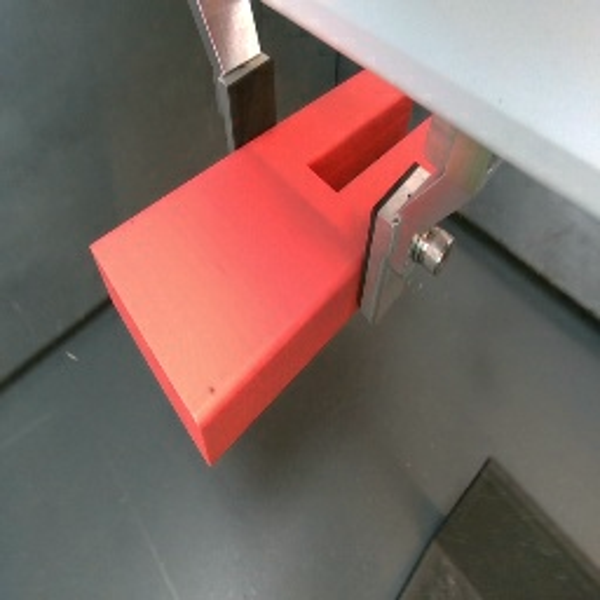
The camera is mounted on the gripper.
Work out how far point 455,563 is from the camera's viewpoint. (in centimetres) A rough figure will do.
17 centimetres
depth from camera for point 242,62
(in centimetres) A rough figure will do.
14 centimetres
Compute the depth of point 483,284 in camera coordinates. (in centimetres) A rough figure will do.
25 centimetres
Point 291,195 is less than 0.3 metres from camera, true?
yes
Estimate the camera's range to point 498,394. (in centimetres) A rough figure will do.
21 centimetres
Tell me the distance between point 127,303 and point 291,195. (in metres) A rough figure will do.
0.06 metres
